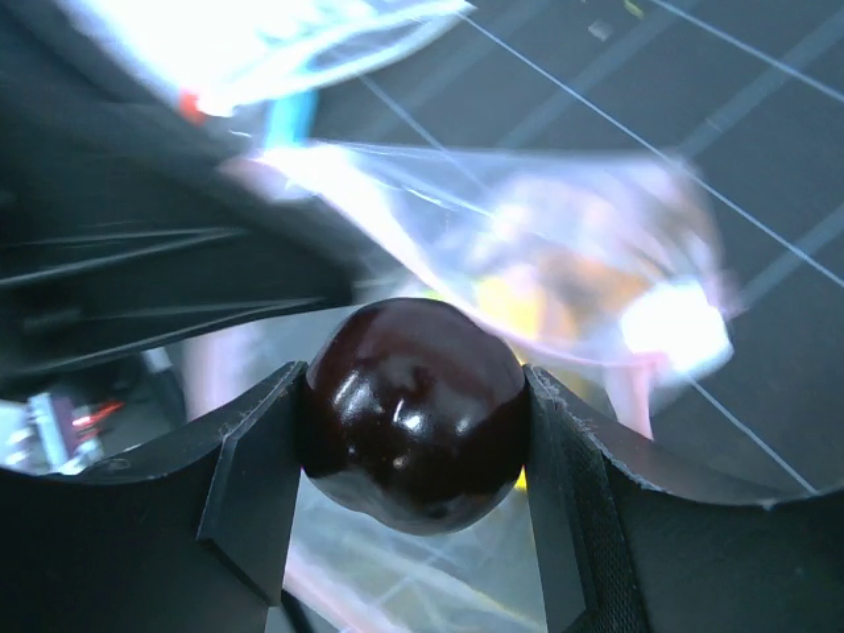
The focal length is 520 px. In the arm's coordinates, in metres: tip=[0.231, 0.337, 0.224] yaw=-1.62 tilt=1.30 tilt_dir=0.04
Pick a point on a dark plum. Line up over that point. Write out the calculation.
Dark plum: at (410, 396)
Where the gripper would land: (414, 378)
Error right in the image ≈ 0.009 m
Error up in the image ≈ -0.013 m
Image right, in the arm's axes = (cos(yaw), sin(yaw)) = (cos(-1.62), sin(-1.62)) = (-0.049, -0.999)
Image up, in the arm's axes = (-sin(yaw), cos(yaw)) = (0.999, -0.049)
Move = error right · image right + error up · image up = 0.009 · (-0.049, -0.999) + (-0.013) · (0.999, -0.049) = (-0.013, -0.008) m
Goal = tip + move = (0.231, 0.337) + (-0.013, -0.008) = (0.218, 0.329) m
Length of the move = √((-0.013)² + (-0.008)²) = 0.015 m
Lined up to begin with (within 0.02 m)? 0.015 < 0.02, so yes
